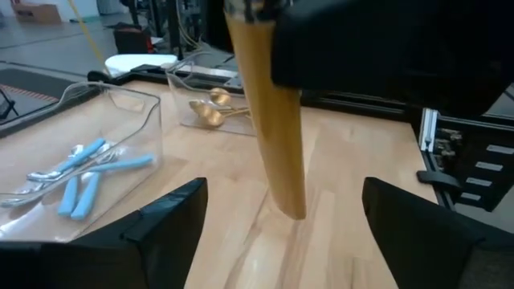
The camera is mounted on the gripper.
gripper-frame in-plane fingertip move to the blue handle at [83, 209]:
Left 23.0 centimeters, then down 12.8 centimeters
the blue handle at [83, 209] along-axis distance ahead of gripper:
17.8 centimeters
